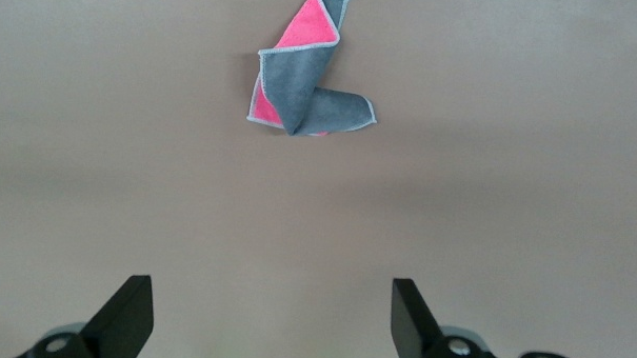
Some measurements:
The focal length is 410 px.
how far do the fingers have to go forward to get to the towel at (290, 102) About 35.6 centimetres along the axis.
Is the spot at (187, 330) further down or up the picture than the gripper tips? In the picture, the spot at (187, 330) appears further down.
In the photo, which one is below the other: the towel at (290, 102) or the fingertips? In the photo, the fingertips are below the towel at (290, 102).
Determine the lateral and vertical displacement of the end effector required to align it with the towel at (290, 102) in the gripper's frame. It's 0.2 centimetres left and 6.4 centimetres up.
